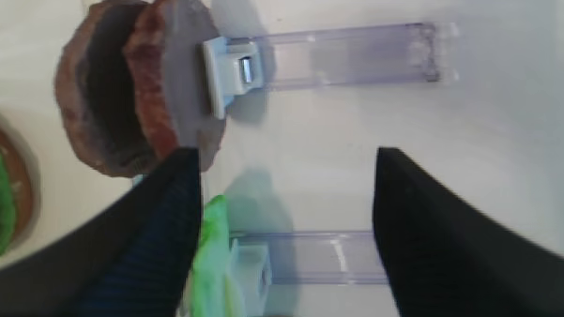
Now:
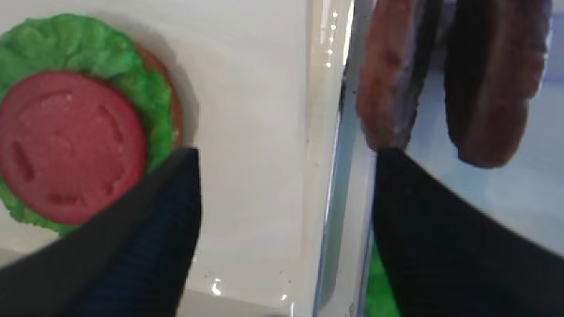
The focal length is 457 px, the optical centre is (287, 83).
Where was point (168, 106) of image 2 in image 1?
[2, 164]
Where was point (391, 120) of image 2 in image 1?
[91, 156]
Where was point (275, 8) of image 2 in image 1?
hidden
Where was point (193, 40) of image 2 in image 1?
[19, 106]
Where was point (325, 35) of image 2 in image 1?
hidden
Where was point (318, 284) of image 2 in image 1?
hidden
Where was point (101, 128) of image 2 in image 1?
out of view
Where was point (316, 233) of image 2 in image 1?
hidden
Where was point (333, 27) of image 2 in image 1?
hidden
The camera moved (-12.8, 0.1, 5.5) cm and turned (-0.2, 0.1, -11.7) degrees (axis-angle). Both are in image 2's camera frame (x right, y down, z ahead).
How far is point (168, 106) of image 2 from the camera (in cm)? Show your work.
Same point in image 1: (2, 164)
Lens distortion: small
Corrected for the turn = (2, 164) rotated by (0.2, -0.1, 11.7) degrees = (-9, 103)
Disparity in x = -9 - 168 = -177 px
Pixels from centre = -9 - 287 = -296 px
Depth = (focal length × move right - pixels from centre × move ahead) / disparity = (457 × (-12.8) - (-296) × 5.5) / (-177) = (-5849.6 - (-1628)) / (-177) = -4221.6 / (-177) = 23.9 cm
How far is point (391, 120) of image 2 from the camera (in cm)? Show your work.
Same point in image 1: (91, 156)
Lens distortion: small
Corrected for the turn = (91, 156) rotated by (0.2, -0.1, 11.7) degrees = (80, 113)
Disparity in x = 80 - 391 = -311 px
Pixels from centre = 80 - 287 = -207 px
Depth = (focal length × move right - pixels from centre × move ahead) / disparity = (457 × (-12.8) - (-207) × 5.5) / (-311) = (-5849.6 - (-1138.5)) / (-311) = -4711.1 / (-311) = 15.1 cm
